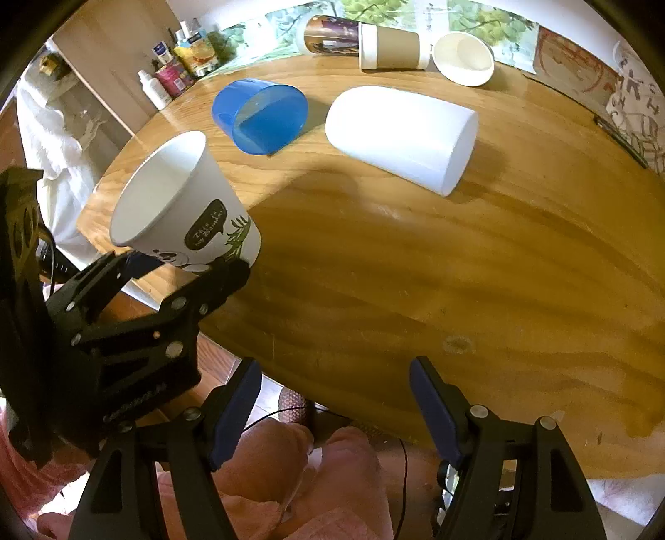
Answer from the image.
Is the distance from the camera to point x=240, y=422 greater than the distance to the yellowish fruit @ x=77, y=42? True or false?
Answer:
Yellowish fruit not visible
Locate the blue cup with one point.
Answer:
x=262, y=116
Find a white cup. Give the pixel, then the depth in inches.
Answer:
x=403, y=133, 5 inches
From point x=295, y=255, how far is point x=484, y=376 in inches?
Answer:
Approximately 5 inches
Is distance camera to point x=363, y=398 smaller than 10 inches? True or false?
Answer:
True
